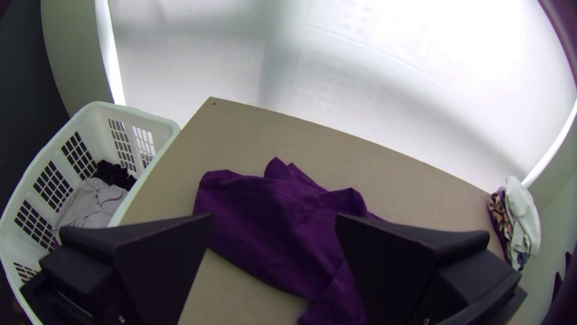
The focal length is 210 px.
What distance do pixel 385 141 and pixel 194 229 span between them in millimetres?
582

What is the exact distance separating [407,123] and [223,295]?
1.865ft

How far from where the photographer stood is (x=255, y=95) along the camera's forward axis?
1.696 feet

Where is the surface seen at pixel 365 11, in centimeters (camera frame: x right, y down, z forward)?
(18.4, -31.4, 30.3)

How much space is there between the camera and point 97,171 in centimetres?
49.2

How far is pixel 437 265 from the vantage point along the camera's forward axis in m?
0.039

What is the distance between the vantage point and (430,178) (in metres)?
0.416

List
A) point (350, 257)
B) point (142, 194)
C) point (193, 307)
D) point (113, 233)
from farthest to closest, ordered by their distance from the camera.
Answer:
point (142, 194), point (193, 307), point (350, 257), point (113, 233)

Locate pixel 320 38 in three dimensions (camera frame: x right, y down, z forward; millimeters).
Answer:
(98, -273, 376)

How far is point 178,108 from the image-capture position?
586 millimetres

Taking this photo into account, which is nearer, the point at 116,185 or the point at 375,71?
the point at 375,71

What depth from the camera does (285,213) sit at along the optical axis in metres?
0.248

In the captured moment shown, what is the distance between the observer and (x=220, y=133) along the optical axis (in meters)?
0.395

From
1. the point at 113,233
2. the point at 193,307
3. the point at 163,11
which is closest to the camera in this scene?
the point at 113,233

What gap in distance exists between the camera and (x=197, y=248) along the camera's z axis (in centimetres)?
8.4

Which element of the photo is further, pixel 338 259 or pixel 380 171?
pixel 380 171

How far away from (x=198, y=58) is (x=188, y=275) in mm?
518

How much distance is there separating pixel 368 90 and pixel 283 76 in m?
0.209

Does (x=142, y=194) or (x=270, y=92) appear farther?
(x=270, y=92)

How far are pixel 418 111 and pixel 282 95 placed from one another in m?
0.366

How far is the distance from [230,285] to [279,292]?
6.3 centimetres

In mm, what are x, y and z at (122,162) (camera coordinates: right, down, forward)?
(-501, -12, 552)

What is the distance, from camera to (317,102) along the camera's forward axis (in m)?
0.499
